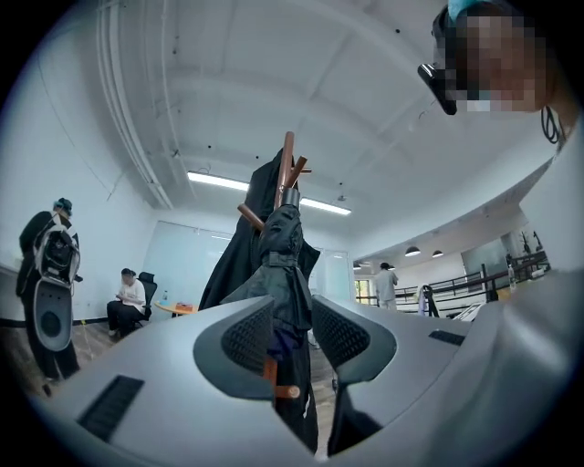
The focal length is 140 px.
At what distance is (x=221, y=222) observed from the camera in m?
3.183

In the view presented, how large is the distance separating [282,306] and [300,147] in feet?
10.073

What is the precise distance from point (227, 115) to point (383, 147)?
3143mm

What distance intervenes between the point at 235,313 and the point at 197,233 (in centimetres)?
360.2

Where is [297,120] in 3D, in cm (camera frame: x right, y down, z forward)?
(7.9, -200.8, 209.2)

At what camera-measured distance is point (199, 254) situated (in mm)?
2767

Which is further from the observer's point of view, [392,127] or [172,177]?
[172,177]

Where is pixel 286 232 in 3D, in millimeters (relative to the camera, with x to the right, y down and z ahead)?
(-10, 0, 208)

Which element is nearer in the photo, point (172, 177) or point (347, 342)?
point (347, 342)

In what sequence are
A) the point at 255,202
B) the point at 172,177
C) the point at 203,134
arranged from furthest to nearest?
the point at 172,177 → the point at 203,134 → the point at 255,202

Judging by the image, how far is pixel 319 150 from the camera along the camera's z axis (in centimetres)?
264.8

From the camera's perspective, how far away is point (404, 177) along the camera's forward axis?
8.794 ft

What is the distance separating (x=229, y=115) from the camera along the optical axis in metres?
1.937

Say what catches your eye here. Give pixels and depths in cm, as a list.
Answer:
- folded black umbrella (284,265): 18.5 cm

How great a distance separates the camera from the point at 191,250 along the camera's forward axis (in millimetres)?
2720

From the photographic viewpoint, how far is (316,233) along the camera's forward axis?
4197 mm

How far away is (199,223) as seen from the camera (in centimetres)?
298.4

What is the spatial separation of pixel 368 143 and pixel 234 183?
9.117ft
